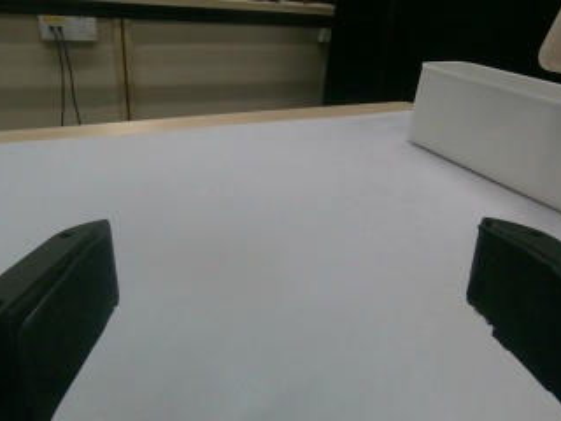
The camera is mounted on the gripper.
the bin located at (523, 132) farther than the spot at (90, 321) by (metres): 0.305
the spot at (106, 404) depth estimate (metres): 0.164
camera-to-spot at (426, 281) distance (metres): 0.266
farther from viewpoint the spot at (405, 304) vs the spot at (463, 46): spot at (463, 46)
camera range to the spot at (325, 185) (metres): 0.369
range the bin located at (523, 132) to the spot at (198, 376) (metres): 0.372
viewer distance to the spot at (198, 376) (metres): 0.182
